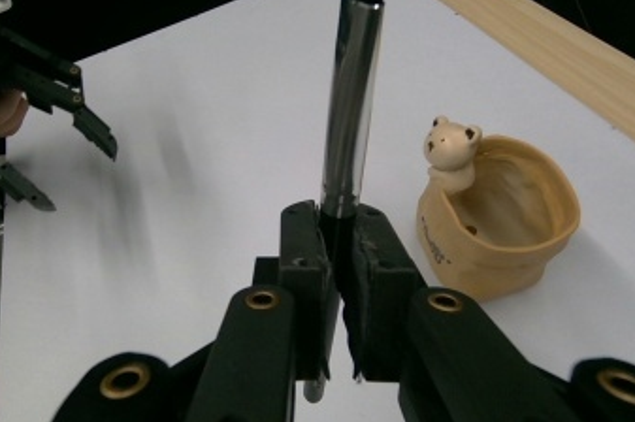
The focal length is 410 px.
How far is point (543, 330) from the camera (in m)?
0.244
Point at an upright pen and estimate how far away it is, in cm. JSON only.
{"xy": [351, 98], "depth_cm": 8.0}
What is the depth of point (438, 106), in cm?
36.2
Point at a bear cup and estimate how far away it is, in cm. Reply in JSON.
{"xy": [500, 227], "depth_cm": 27.0}
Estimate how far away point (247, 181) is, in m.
0.354
